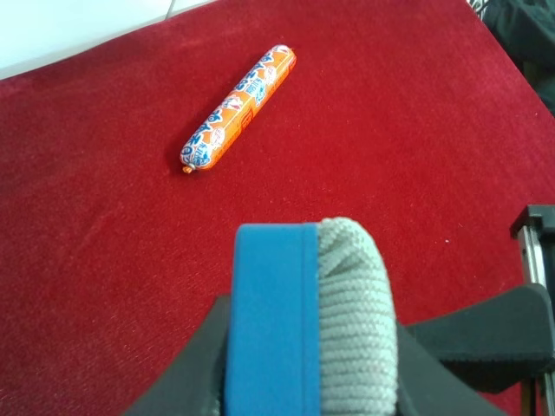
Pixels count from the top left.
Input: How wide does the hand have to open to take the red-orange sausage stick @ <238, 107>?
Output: approx. 30 millimetres
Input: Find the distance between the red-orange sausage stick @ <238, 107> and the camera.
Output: approx. 445 millimetres
